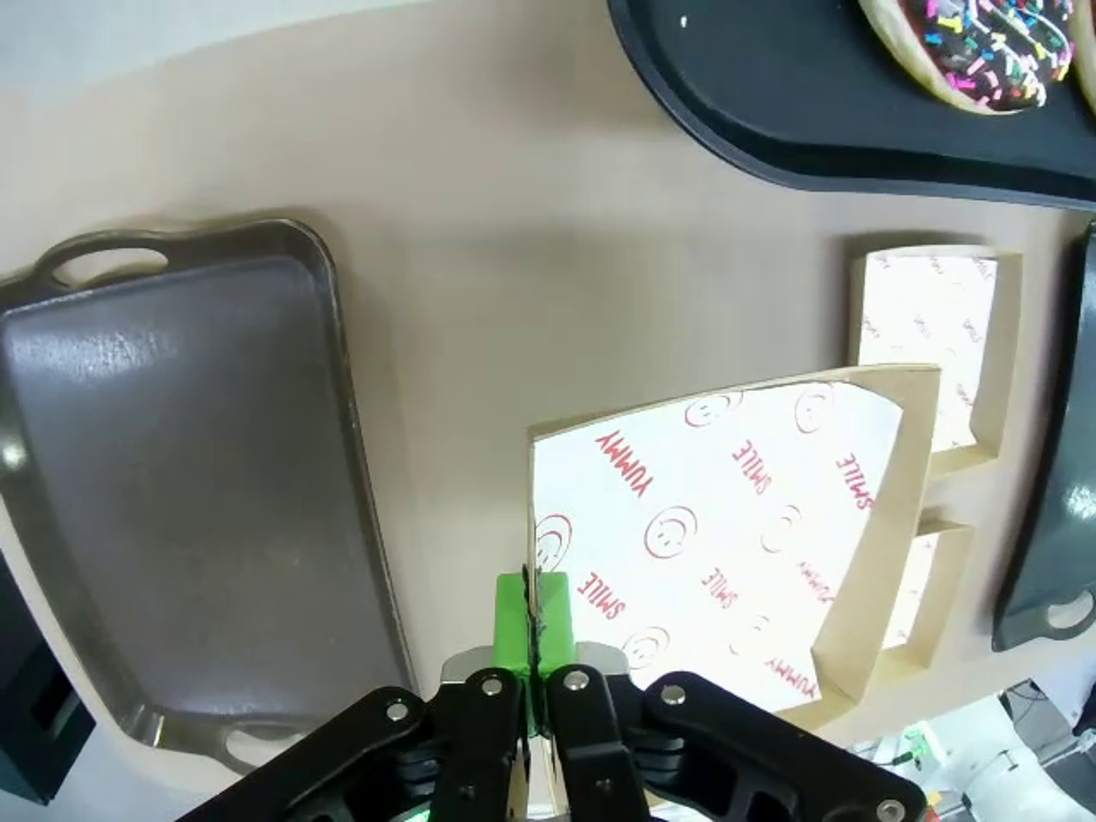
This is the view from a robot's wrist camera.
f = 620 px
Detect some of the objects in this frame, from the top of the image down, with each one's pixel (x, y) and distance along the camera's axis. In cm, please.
dark metal tray: [805, 95], 28.3 cm
dark metal tray: [184, 482], 34.0 cm
dark metal tray: [1048, 591], 43.7 cm

